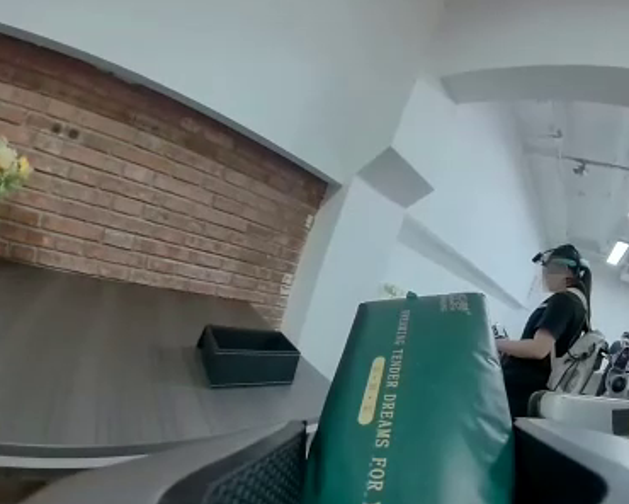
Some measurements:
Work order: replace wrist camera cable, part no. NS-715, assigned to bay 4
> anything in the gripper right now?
Yes, it has a shiny green package with printed lettering between its jaws.
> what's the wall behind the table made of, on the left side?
Reddish-brown brick
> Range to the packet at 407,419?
8.5 cm
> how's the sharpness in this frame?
It's a bit soft overall, though the large lettering is still readable.
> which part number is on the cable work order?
The part number is NS-715.
